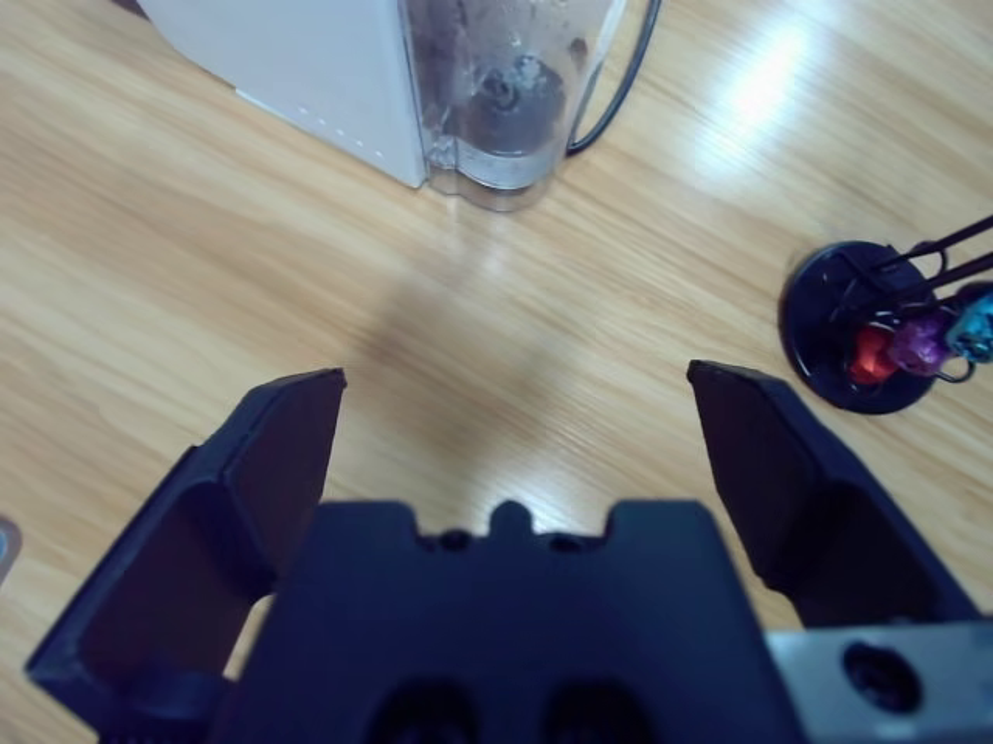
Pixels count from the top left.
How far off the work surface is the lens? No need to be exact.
Approx. 26 centimetres
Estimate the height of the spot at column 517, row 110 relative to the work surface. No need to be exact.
Approx. 9 centimetres
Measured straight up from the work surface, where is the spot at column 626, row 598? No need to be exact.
Approx. 21 centimetres
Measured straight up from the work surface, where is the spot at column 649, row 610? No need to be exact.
Approx. 22 centimetres
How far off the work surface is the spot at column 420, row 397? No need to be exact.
Approx. 0 centimetres
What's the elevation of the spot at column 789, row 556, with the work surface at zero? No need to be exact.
Approx. 18 centimetres
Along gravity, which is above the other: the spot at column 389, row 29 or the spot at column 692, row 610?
The spot at column 692, row 610
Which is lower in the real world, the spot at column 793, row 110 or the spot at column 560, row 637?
The spot at column 793, row 110
